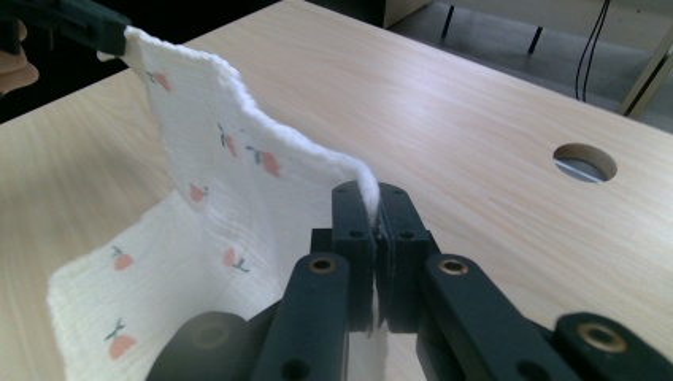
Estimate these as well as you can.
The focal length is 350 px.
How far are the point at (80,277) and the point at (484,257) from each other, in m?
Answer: I'd say 0.322 meters.
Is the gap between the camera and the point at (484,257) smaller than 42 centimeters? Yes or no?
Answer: Yes.
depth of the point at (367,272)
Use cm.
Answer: Maybe 8.1 centimeters.
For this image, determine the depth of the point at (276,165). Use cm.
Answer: It's 17.1 centimeters away.
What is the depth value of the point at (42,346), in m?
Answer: It's about 0.246 meters away.
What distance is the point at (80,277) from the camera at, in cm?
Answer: It's roughly 28.1 centimeters from the lens.
